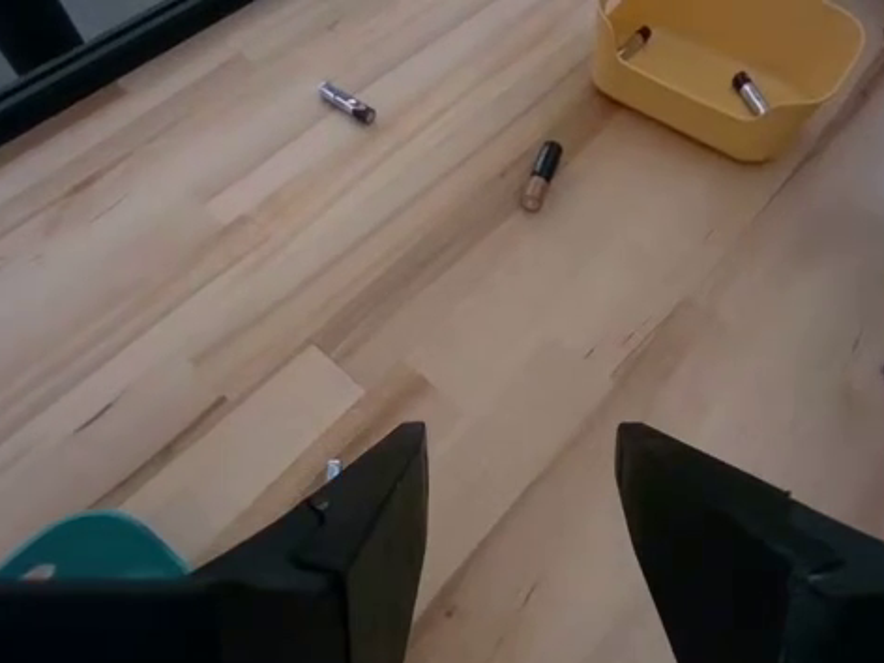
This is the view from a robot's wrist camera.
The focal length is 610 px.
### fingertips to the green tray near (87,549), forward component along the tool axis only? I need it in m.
0.097 m

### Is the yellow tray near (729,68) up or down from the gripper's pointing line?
up

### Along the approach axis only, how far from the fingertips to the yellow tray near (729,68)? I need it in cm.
37.3 cm

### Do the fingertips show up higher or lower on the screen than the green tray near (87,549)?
higher

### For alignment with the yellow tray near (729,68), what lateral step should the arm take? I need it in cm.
17.5 cm to the right

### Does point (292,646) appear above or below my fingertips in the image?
below

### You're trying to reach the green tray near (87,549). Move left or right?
left

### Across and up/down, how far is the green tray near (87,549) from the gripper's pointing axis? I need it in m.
0.160 m to the left, 0.102 m down

